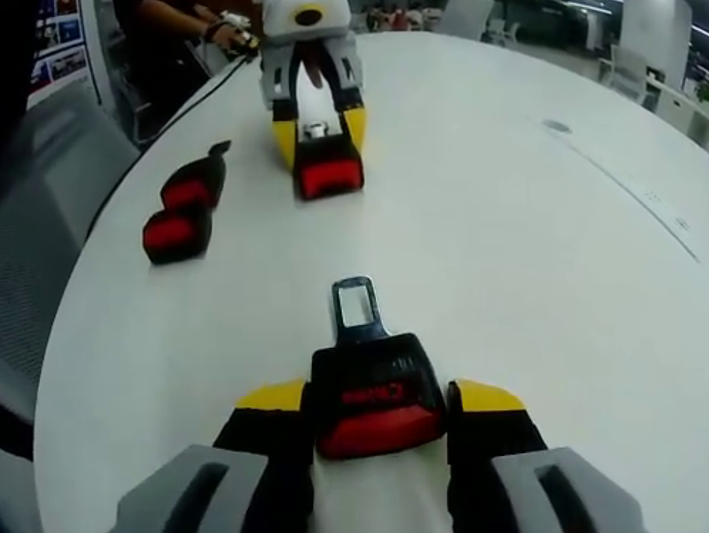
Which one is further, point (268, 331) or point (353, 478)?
point (268, 331)

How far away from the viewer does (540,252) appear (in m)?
0.173

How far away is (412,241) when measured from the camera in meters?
0.192

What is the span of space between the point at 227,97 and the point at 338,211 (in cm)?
54.8

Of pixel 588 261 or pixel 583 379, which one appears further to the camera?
pixel 588 261

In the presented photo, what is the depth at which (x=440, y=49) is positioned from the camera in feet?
2.601

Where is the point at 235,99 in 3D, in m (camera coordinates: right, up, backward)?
(-0.253, 0.345, -0.523)

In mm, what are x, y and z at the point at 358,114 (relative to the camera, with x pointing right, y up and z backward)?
(2, 138, -250)

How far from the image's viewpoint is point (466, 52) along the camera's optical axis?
75.2 centimetres

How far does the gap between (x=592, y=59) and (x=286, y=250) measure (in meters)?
5.882

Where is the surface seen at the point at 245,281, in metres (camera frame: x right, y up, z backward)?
(-0.069, -0.010, -0.183)

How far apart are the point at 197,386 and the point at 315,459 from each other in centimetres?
7.4

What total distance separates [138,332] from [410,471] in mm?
182

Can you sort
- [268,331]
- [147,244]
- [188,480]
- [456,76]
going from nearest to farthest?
[188,480] < [268,331] < [147,244] < [456,76]

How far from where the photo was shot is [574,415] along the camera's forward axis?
0.103 m

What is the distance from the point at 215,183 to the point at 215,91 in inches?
23.71

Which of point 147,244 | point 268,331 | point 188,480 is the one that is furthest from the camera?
point 147,244

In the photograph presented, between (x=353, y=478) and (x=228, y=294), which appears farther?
(x=228, y=294)

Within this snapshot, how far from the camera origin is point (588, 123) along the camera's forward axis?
334 mm

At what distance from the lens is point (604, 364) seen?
4.54 inches

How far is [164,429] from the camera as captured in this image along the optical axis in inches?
4.65

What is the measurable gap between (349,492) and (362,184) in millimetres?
204

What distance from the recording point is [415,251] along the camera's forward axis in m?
0.186
